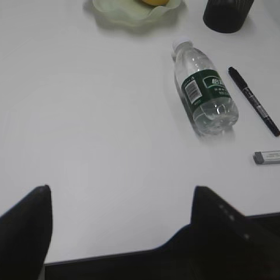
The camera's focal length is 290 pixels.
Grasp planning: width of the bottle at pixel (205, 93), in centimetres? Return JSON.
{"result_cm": 7.2}
